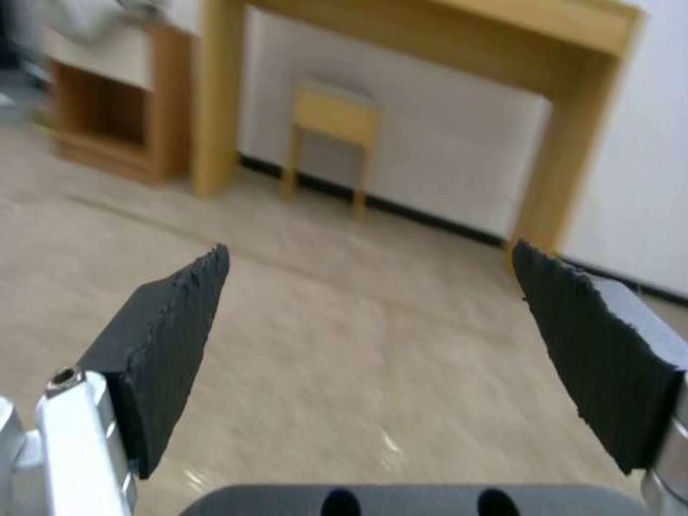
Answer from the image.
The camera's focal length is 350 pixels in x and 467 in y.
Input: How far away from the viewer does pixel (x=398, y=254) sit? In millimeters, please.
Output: Its depth is about 1429 millimeters.
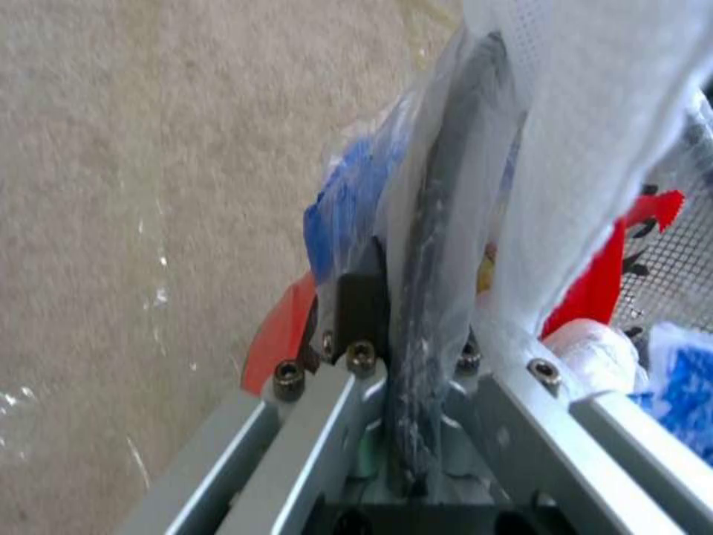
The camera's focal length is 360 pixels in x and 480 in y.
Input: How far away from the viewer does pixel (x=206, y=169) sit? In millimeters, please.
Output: Its depth is about 438 millimeters.
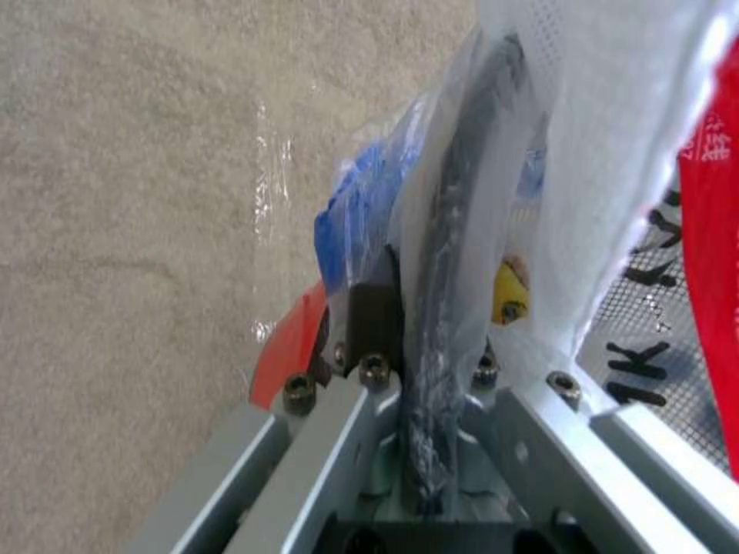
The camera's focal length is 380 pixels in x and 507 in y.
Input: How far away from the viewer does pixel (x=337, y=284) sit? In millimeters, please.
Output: Its depth is about 125 millimeters.
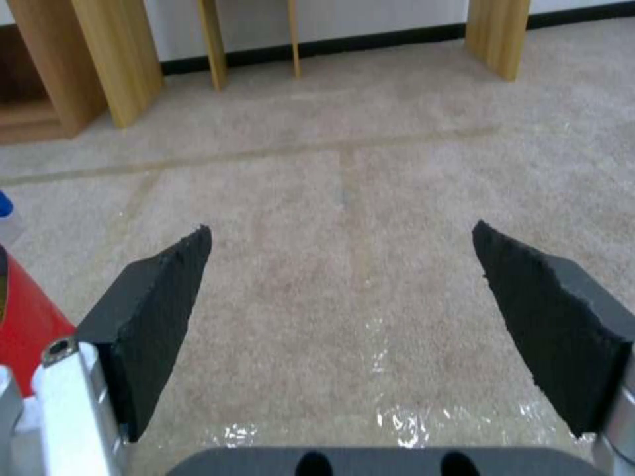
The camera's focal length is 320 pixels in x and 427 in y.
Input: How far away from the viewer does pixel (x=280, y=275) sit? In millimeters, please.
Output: Its depth is about 589 millimeters.
